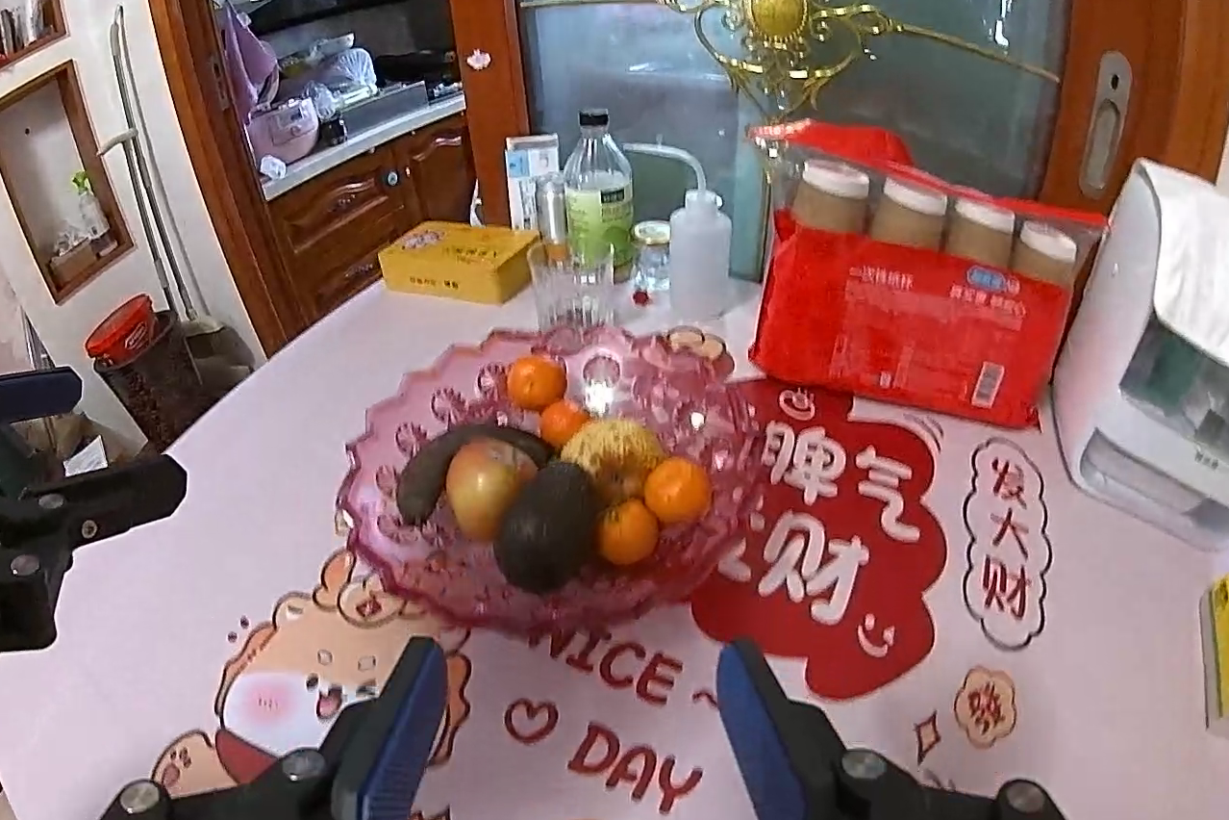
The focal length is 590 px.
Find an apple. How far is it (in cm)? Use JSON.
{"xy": [485, 477], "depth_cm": 36.0}
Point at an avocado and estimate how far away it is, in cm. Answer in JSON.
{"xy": [543, 543], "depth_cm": 32.9}
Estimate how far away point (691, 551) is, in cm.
32.9
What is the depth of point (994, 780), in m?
0.259
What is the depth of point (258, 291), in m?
1.182
